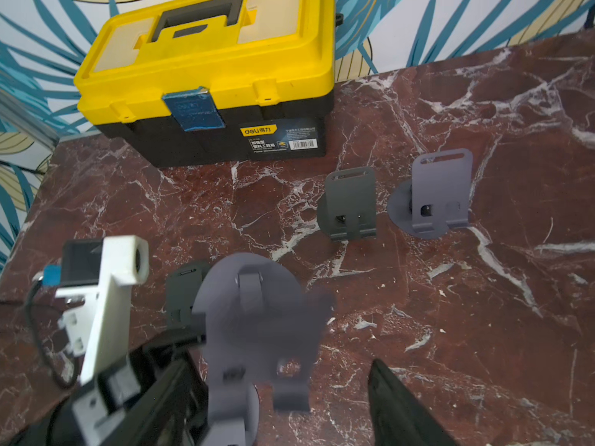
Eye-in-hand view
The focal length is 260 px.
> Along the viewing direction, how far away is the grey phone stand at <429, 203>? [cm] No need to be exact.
Its depth is about 30 centimetres.
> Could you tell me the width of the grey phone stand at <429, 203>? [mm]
I'd put it at 97 millimetres.
